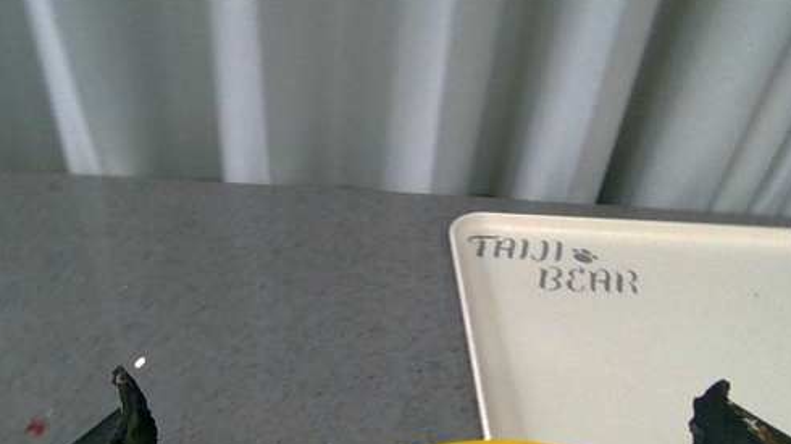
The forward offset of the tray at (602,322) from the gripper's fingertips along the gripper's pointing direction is 12.9 inches.
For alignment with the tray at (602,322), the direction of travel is right.
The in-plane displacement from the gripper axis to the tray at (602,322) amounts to 6.9 inches right and 7.9 inches down.
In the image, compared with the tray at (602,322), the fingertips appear lower.
